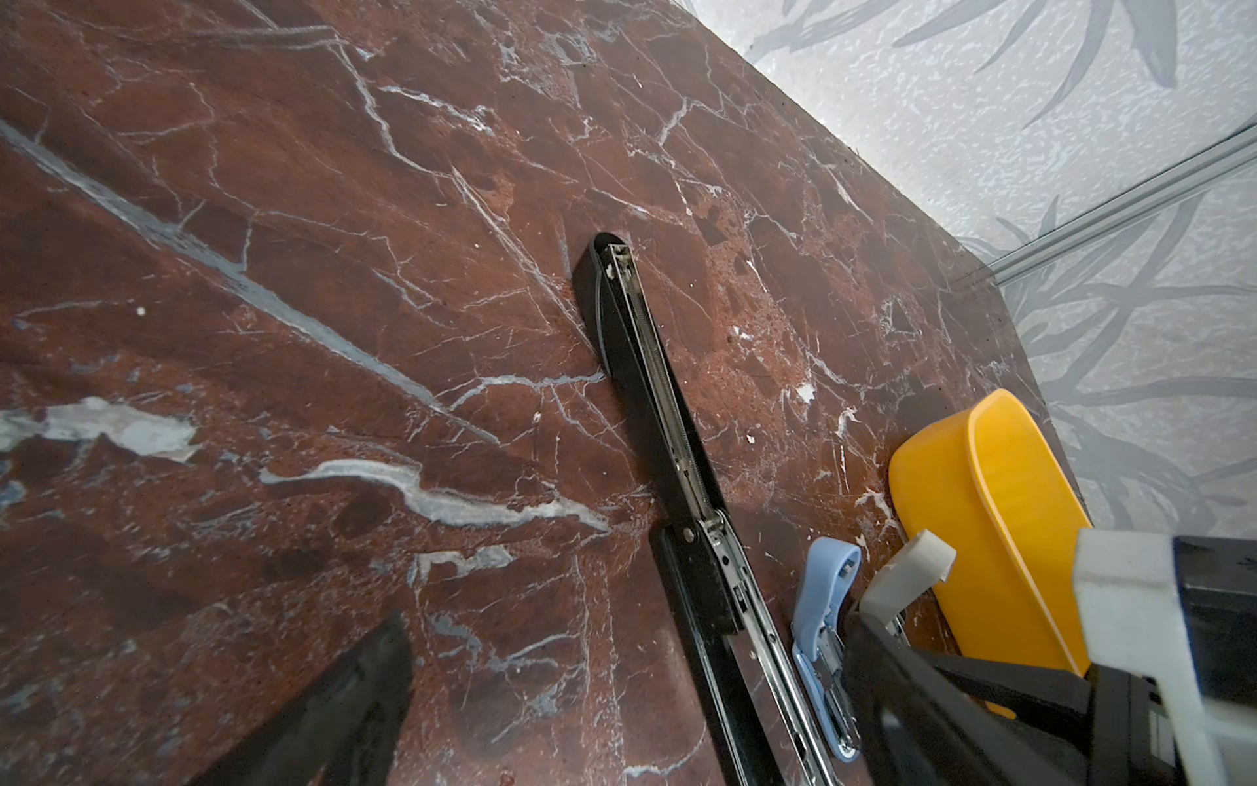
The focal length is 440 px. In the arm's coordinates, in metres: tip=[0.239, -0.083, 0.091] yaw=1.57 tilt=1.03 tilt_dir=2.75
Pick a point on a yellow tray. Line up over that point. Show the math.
Yellow tray: at (979, 486)
Going straight down, the gripper lands at: (494, 637)
Error right in the picture ≈ 0.270 m
Error up in the picture ≈ 0.071 m
Picture right, in the arm's axes = (cos(yaw), sin(yaw)) = (cos(1.57), sin(1.57)) = (0.001, 1.000)
Picture up, in the arm's axes = (-sin(yaw), cos(yaw)) = (-1.000, 0.001)
Move = error right * picture right + error up * picture up = 0.270 * (0.001, 1.000) + 0.071 * (-1.000, 0.001) = (-0.071, 0.270) m
Goal = tip + move = (0.239, -0.083) + (-0.071, 0.270) = (0.168, 0.187) m
Distance to move = sqrt((-0.071)^2 + 0.270^2) = 0.279 m
Already lined up (within 0.02 m)? 0.279 >= 0.02, so no
